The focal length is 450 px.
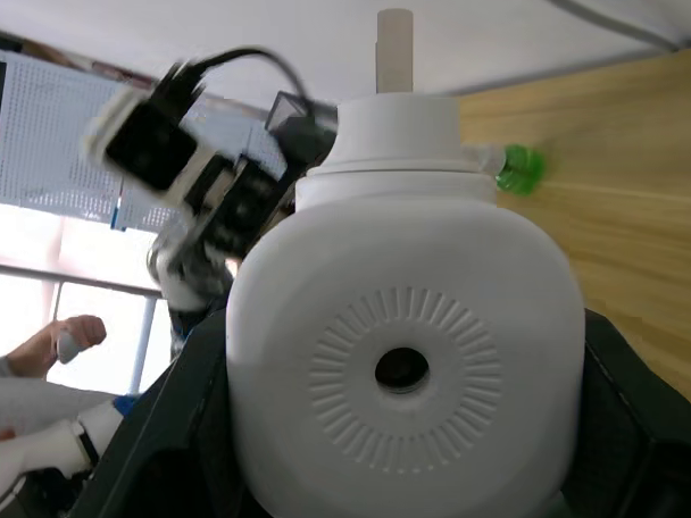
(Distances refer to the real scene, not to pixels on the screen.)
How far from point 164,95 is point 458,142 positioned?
209 millimetres

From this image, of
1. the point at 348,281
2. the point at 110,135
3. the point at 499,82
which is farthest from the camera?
the point at 499,82

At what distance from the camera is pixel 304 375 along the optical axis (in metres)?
0.07

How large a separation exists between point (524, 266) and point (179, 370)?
5.6cm

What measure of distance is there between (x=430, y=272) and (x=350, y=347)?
1.7cm

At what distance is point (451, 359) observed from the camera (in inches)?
2.70

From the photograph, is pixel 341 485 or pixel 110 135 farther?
pixel 110 135

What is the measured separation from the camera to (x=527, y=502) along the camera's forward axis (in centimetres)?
6.9

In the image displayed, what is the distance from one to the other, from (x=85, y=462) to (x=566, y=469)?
14.79 inches

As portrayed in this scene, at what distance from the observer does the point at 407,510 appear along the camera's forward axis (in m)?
0.07

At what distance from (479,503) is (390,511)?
0.046 feet

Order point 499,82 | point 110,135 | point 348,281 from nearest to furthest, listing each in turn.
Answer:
1. point 348,281
2. point 110,135
3. point 499,82

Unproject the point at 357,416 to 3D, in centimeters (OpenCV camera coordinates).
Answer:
(0.2, 2.5, 6.9)

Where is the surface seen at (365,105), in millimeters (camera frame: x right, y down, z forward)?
(3, -25, 74)

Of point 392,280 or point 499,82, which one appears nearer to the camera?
point 392,280

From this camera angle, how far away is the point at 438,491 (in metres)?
0.07

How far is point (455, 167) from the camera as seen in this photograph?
7.2 centimetres

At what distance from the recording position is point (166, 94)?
238mm

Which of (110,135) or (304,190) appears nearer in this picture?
(304,190)

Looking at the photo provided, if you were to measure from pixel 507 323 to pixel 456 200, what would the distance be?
20 mm

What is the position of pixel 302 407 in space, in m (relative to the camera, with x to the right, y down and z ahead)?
(-0.007, 0.023, 0.069)

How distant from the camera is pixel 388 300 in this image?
6.7 centimetres

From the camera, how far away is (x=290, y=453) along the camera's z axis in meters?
0.07
